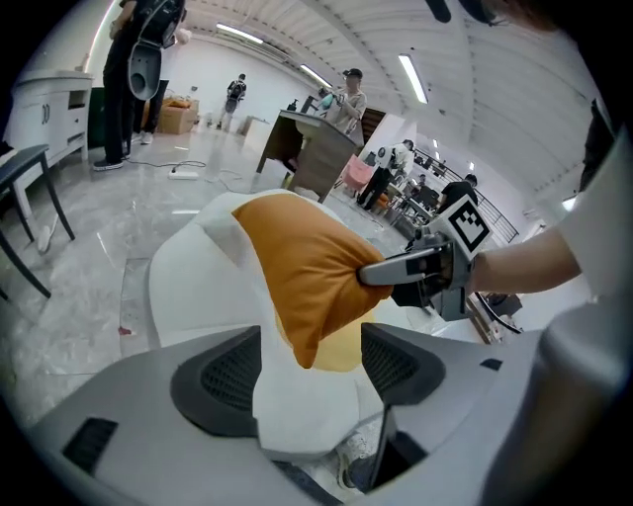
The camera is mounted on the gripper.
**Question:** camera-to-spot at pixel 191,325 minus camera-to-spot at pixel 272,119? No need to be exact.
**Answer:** -11 ft

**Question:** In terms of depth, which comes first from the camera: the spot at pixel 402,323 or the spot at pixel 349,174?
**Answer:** the spot at pixel 402,323

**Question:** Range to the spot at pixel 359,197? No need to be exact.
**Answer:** 9 ft

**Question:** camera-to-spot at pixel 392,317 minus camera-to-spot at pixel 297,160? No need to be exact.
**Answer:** -3 ft

